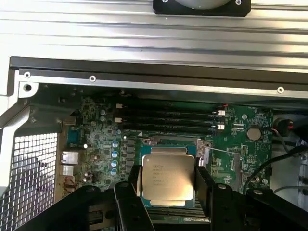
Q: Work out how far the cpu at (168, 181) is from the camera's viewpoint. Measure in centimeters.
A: Around 14 centimeters.
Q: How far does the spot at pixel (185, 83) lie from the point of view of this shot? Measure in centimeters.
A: The camera is 14 centimeters from the spot at pixel (185, 83).
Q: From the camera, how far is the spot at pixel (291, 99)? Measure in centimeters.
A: The depth is 15 centimeters.
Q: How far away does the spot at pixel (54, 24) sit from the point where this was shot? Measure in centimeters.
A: 32 centimeters, roughly.
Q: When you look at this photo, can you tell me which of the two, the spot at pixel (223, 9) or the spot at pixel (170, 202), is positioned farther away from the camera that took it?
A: Looks like the spot at pixel (223, 9).
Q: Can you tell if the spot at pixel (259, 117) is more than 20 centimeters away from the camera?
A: Yes
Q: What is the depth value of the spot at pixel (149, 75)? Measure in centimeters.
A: I'd estimate 14 centimeters.
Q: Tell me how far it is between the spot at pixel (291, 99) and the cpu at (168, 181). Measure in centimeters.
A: My estimate is 12 centimeters.
